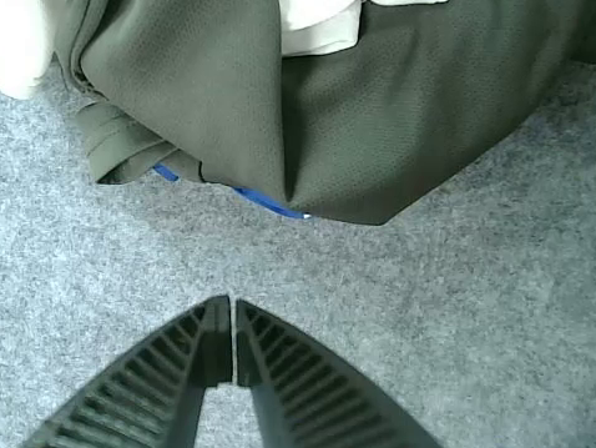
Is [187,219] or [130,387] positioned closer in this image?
[130,387]

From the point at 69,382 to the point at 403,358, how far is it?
0.172 m

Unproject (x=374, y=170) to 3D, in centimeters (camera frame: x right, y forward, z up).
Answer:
(2.4, 17.9, 1.7)

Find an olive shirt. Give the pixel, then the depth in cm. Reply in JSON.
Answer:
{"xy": [241, 53], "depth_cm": 16.7}

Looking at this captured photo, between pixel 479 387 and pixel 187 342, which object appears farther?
pixel 479 387

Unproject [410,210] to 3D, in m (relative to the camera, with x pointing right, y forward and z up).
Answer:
(0.049, 0.248, 0.006)

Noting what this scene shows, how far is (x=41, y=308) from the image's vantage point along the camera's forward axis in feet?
0.943

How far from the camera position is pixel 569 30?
17.8cm

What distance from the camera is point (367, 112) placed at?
0.599 ft

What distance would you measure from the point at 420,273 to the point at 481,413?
0.214 feet

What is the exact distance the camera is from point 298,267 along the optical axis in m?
0.261

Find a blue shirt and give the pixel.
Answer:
(264, 197)

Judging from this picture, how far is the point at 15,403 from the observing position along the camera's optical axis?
0.972ft

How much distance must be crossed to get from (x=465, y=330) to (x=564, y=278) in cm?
4.5

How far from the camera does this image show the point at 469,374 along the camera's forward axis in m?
0.251

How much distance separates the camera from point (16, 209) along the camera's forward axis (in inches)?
11.15

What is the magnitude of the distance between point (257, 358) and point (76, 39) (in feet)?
0.409

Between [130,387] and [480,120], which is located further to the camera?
[480,120]

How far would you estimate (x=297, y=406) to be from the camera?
3.75 inches
